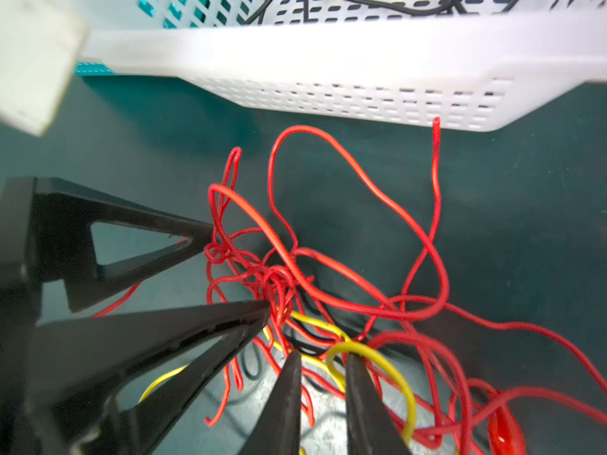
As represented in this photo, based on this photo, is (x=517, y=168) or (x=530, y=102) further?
(x=517, y=168)

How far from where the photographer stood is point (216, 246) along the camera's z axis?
0.570 ft

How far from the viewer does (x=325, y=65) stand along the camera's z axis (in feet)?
0.227

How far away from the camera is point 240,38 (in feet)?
0.274

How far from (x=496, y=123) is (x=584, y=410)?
133 millimetres

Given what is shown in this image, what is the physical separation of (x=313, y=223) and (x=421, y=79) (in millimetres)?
123

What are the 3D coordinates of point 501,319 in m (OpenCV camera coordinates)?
(0.103, 0.044, 0.126)

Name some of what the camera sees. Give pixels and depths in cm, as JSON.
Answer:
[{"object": "red alligator clip", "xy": [502, 429], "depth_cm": 11.1}]

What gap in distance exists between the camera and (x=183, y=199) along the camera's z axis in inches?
9.03

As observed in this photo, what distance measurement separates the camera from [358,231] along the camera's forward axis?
163 millimetres

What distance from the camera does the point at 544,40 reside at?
48mm

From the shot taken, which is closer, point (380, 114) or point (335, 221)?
point (380, 114)

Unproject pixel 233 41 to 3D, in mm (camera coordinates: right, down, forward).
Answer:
(-23, -57, 84)

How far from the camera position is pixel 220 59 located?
8.6cm

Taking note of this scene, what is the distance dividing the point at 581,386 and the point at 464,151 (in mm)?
121

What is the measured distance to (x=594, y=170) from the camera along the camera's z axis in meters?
0.118

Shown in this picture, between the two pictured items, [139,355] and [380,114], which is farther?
[380,114]

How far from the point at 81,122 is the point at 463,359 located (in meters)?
0.424
